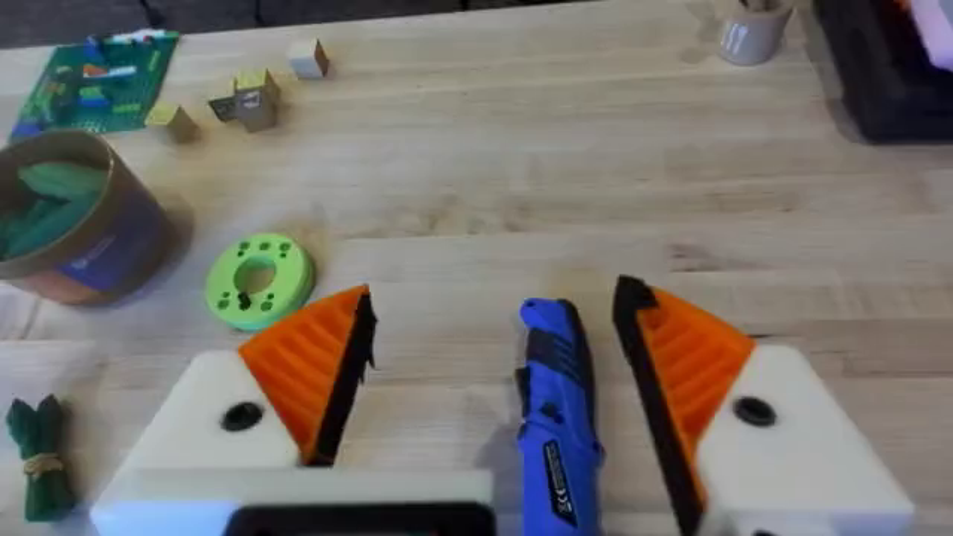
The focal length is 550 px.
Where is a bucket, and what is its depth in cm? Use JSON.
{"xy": [90, 240], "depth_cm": 42.4}
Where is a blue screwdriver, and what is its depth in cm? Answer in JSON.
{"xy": [554, 402], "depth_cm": 37.3}
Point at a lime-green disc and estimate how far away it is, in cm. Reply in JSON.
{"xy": [256, 279], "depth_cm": 48.6}
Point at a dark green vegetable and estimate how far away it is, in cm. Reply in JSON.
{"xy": [37, 438], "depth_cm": 42.1}
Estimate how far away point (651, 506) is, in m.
0.37
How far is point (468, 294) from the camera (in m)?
0.46
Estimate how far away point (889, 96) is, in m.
0.45
